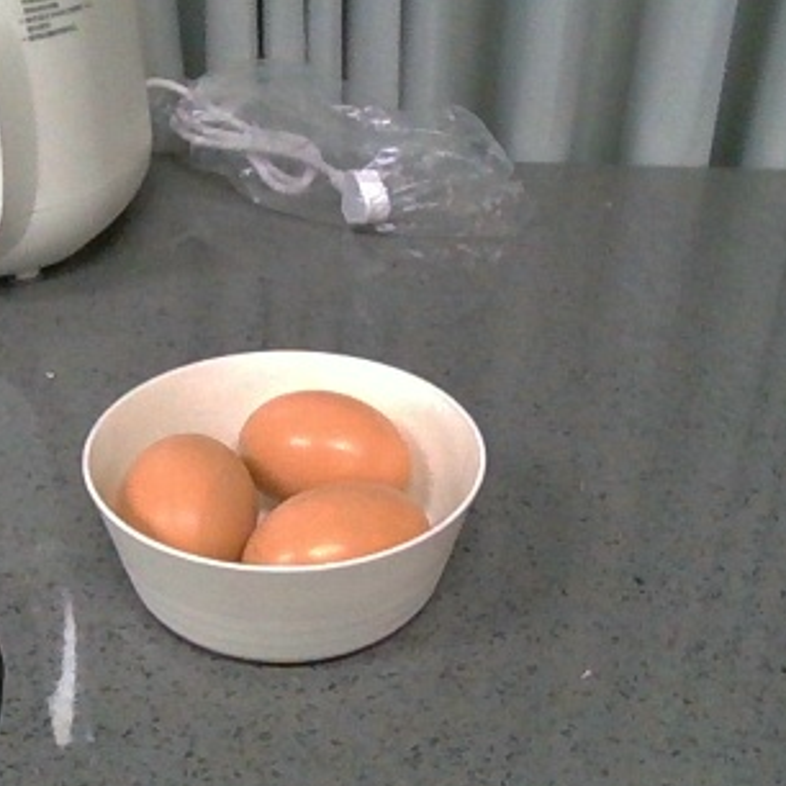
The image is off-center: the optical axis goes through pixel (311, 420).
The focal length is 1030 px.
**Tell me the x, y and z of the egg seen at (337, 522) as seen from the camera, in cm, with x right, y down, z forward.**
[0.7, 2.7, 27.7]

